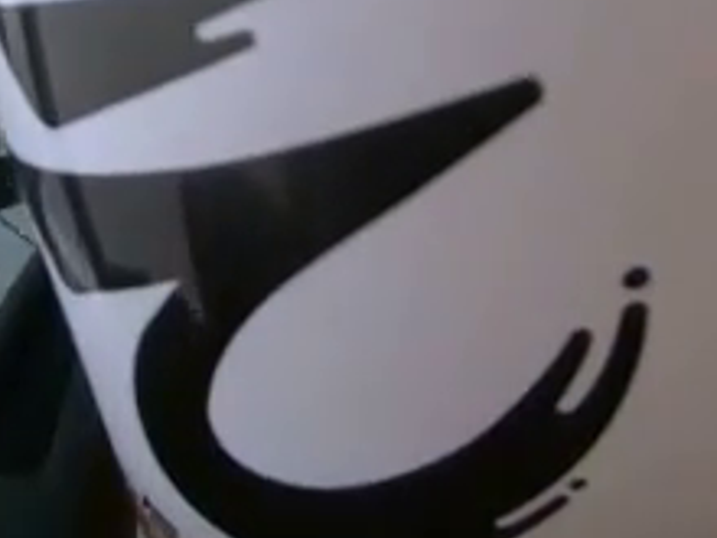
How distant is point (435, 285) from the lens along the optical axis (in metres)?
0.062

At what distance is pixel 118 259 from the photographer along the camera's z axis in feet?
0.220

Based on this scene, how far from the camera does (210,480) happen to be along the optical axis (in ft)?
0.246

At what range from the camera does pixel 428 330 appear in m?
0.064

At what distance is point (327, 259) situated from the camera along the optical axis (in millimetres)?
62

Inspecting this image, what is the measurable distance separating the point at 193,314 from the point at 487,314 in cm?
1.8

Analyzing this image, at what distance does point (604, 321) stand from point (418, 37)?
0.021 meters

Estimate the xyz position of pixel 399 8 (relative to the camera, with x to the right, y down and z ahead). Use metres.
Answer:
(0.002, -0.013, 0.053)

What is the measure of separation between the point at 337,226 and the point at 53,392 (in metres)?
0.041

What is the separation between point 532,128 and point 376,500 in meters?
0.028

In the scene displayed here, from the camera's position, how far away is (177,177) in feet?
0.202

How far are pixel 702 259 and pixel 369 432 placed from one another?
0.91 inches

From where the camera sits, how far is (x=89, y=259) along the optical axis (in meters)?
0.069

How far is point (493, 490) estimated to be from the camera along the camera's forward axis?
71 mm

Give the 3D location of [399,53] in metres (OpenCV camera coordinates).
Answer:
(0.002, -0.011, 0.055)

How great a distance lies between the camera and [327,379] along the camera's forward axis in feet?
0.219

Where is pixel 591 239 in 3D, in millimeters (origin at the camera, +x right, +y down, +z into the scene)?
(13, -2, 60)

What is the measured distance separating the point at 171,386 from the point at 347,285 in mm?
16
